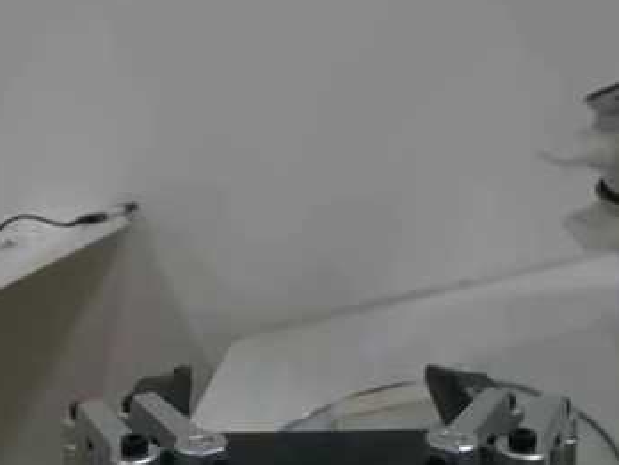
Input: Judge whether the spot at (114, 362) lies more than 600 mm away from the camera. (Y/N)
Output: Y
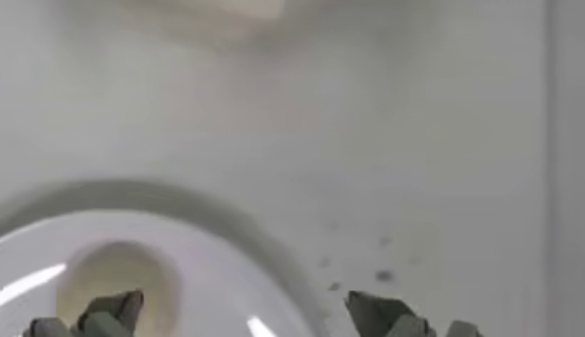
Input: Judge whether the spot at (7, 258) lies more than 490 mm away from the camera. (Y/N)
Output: N
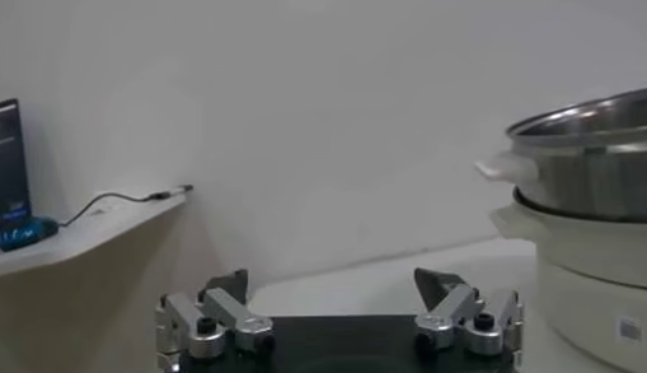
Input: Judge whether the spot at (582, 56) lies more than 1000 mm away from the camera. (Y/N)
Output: N
